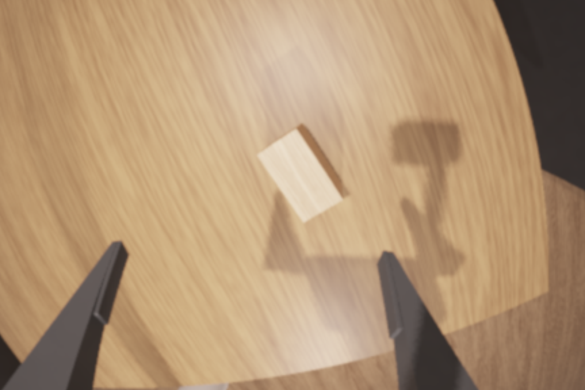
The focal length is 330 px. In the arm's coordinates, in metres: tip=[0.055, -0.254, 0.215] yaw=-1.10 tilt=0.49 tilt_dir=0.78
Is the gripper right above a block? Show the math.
Block: at (303, 173)
Going straight down, the gripper lands at: (298, 160)
Gap right in the picture ≈ 0.004 m
Gap up in the picture ≈ -0.011 m
Picture right, in the arm's axes = (cos(yaw), sin(yaw)) = (cos(-1.10), sin(-1.10)) = (0.454, -0.891)
Picture up, in the arm's axes = (-sin(yaw), cos(yaw)) = (0.891, 0.454)
Move = gap right · picture right + gap up · picture up = 0.004 · (0.454, -0.891) + (-0.011) · (0.891, 0.454) = (-0.008, -0.009) m
Goal = tip + move = (0.055, -0.254) + (-0.008, -0.009) = (0.047, -0.263) m
Length of the move = √((-0.008)² + (-0.009)²) = 0.012 m
Lined up (within 0.02 m)? 0.012 < 0.02, so yes
